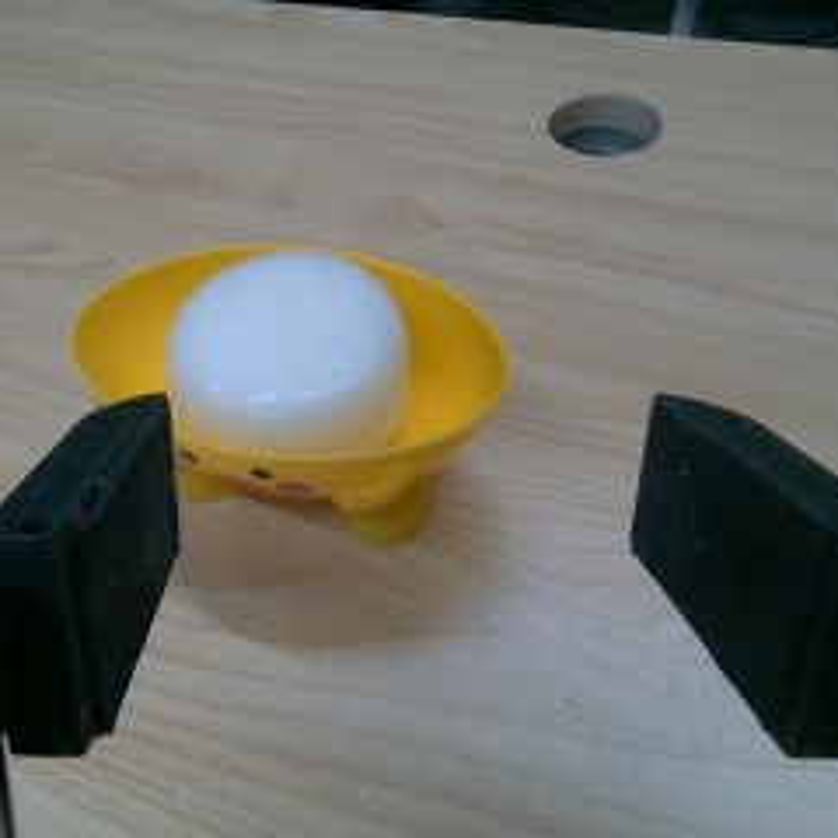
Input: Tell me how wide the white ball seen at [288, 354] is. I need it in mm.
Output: 63 mm
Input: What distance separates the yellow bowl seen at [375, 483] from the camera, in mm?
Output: 192 mm
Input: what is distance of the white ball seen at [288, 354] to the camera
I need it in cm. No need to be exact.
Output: 19 cm
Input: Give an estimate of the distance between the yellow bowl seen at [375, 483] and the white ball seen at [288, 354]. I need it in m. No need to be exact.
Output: 0.04 m
